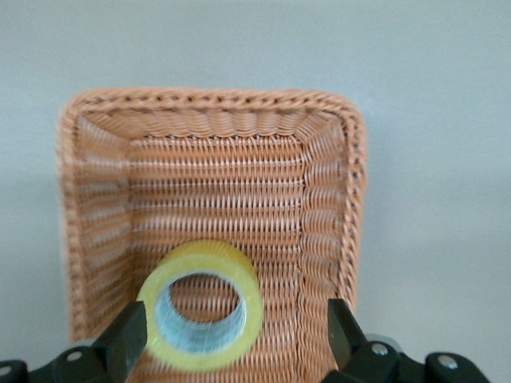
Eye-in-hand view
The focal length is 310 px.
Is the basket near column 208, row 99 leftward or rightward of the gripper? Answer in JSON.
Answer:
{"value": "left"}
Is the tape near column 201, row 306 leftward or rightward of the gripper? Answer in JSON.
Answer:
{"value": "left"}
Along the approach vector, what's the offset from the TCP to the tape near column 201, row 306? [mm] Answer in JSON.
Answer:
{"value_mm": 151}
